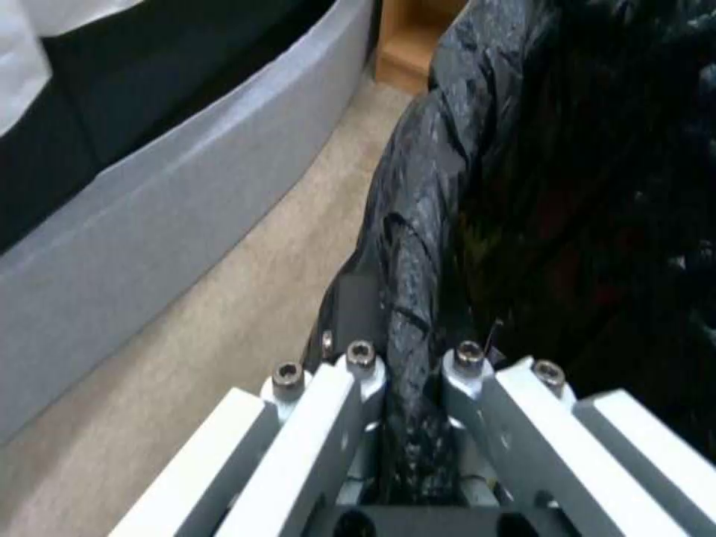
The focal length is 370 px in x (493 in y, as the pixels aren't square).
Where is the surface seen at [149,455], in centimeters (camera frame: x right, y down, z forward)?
(-26.9, 17.9, 45.6)

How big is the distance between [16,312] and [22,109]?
0.616 feet

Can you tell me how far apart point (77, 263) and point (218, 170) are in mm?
198

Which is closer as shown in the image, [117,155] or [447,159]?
[447,159]

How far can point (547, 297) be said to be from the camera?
232 mm

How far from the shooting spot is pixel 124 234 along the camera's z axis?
0.449 meters

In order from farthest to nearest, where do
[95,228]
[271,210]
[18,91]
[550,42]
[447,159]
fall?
[271,210] → [95,228] → [18,91] → [550,42] → [447,159]

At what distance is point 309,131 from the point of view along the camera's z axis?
0.708 meters

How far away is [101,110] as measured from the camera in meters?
0.398

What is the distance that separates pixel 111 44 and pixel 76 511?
39.7 cm

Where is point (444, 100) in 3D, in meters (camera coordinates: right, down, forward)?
(0.034, -0.051, 0.147)

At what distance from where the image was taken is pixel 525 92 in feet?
0.579

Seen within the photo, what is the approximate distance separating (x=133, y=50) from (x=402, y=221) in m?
0.418

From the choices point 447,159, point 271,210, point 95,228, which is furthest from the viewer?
point 271,210

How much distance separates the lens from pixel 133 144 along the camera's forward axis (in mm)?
450

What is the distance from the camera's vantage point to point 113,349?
1.665 ft

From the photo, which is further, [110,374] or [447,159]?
[110,374]

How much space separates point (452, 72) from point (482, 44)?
1.9 cm

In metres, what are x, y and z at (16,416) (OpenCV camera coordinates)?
(-0.416, 0.135, 0.432)

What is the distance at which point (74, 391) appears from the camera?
48.0cm

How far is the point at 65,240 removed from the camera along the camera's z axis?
1.286 feet

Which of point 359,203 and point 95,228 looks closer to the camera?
point 95,228

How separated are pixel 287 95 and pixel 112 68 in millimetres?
272
